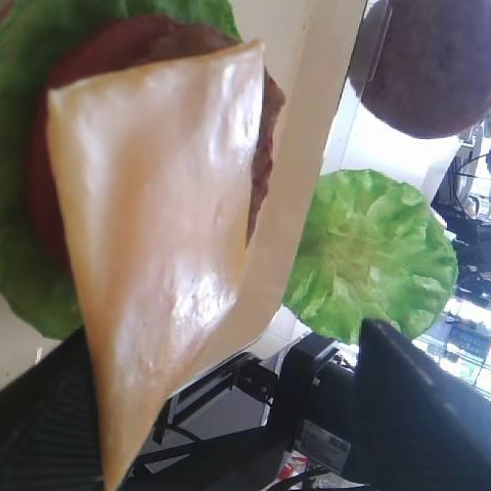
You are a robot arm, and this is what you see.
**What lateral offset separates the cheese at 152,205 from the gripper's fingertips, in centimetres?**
1.8 centimeters left

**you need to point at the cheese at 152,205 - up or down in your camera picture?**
up

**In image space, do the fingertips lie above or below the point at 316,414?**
above

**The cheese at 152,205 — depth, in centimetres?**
approximately 10.3 centimeters

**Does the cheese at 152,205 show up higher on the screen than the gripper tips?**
yes

